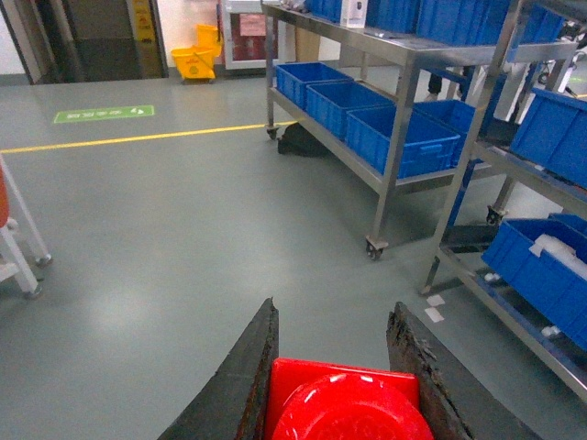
(1) Depth reading at the point at 540,187, in meters? No need to be exact. Just the number.
Solution: 0.9
(2) Judging from the image, how far is the point at 523,236 from the point at 370,236, in meters? No need to be exact. Just the number.
Solution: 0.6
(3) How much distance separates the camera from the point at 438,160, in meters? No need to be exact. Just the number.
Solution: 1.6
(4) Can you tell how far the point at 523,236 is from the camera, in meters? No need to be exact. Just the number.
Solution: 1.2
(5) Measure the straight-line distance from the point at 422,154 to the point at 540,187. (in meters) No need to be exact. Just the number.
Solution: 0.6
